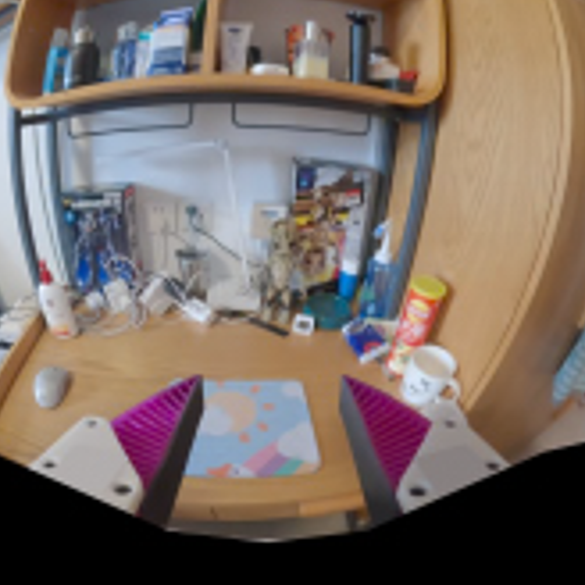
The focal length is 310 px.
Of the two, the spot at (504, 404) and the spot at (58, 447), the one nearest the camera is the spot at (58, 447).
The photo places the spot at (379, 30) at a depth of five hundred forty-four millimetres.
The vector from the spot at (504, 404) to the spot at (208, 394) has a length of six hundred four millimetres.
